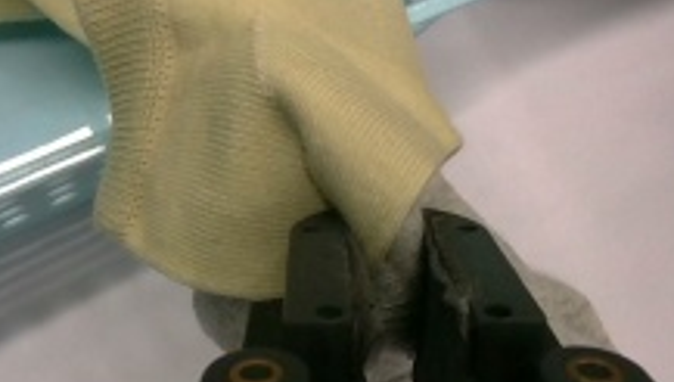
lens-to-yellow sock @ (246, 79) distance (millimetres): 97
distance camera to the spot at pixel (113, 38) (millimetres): 102
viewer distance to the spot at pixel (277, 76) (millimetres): 96
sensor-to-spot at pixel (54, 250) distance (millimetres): 222
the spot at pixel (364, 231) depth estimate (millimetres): 98
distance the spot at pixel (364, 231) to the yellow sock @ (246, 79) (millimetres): 28
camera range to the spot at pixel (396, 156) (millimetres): 98
